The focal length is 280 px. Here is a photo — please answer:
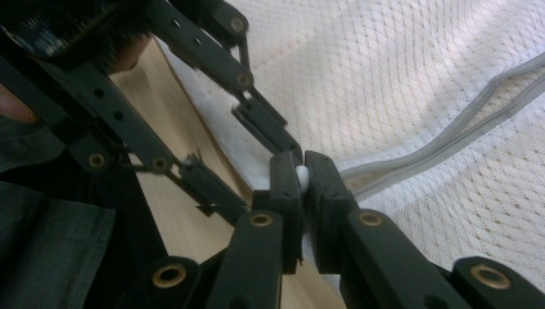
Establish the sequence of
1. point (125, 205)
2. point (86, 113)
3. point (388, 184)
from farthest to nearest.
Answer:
point (125, 205) → point (388, 184) → point (86, 113)

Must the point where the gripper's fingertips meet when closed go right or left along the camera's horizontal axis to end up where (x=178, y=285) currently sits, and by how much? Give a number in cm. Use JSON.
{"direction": "left", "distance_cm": 2.7}

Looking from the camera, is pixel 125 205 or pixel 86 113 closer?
pixel 86 113

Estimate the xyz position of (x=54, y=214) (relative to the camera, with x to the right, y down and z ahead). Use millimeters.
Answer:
(-144, 39, 184)

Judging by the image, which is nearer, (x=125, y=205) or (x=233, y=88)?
(x=233, y=88)

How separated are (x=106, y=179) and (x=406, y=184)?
0.651 feet

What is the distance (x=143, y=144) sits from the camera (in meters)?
0.116

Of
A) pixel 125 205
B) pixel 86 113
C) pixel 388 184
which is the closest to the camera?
pixel 86 113

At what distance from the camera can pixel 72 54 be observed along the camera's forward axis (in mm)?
99

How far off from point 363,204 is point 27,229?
20.4 centimetres

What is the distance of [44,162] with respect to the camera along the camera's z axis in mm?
196

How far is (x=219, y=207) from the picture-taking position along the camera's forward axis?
0.133 m

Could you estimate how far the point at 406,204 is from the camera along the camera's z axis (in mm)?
139

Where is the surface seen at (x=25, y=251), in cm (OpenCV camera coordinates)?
(-15.2, 6.0, 17.2)

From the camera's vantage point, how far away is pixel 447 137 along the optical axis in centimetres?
14.8

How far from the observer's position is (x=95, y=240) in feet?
0.602

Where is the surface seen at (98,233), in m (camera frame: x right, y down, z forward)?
(-0.116, 0.052, 0.186)

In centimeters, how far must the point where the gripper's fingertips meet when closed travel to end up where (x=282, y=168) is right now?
1.7

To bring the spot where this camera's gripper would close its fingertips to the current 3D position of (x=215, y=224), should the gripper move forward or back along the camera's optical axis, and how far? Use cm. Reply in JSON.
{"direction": "forward", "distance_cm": 4.1}

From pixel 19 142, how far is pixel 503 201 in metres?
0.297

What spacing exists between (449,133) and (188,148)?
0.487ft

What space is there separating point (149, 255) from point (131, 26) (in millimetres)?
144

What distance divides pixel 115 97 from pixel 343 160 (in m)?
0.114

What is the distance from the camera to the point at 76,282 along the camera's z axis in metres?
0.171

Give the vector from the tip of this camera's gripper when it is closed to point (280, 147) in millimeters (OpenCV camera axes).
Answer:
(-4, -12, 31)

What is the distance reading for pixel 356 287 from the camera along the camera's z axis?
0.063 metres
